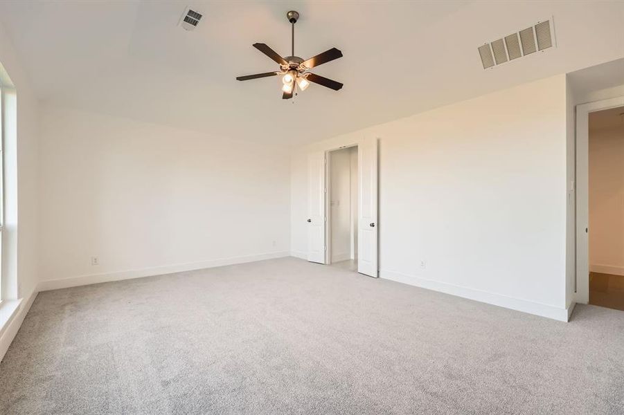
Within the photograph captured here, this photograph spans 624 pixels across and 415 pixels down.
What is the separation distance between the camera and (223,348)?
2.35m

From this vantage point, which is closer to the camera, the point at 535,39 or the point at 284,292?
the point at 535,39

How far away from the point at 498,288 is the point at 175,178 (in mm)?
5294

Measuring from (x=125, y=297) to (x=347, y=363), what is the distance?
3108 mm

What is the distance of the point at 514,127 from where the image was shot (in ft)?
10.7

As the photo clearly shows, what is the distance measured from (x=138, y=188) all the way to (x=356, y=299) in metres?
3.97

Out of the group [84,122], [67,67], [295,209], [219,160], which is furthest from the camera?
[295,209]

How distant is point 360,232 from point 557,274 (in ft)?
8.90

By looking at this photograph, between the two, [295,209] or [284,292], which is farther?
[295,209]

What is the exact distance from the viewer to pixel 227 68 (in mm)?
3398

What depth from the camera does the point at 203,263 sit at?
531cm

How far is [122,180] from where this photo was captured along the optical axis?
14.7ft

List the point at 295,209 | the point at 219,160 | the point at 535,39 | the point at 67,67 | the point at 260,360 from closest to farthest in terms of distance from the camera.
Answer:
the point at 260,360 → the point at 535,39 → the point at 67,67 → the point at 219,160 → the point at 295,209

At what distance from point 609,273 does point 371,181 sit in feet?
15.4

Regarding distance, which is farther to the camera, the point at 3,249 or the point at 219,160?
the point at 219,160

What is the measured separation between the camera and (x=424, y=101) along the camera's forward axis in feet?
12.6

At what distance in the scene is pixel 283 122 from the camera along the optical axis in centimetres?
515

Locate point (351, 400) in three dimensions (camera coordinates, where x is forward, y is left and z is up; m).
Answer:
(1.72, -0.25, -1.22)

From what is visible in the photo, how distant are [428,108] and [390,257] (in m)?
2.39

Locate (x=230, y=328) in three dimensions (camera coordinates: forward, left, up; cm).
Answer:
(273, 82, -121)

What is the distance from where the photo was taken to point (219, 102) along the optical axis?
4.29 meters

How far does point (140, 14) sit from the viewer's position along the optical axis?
2.52 m

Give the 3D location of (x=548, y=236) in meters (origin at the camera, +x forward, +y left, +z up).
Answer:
(3.04, -2.63, -0.32)
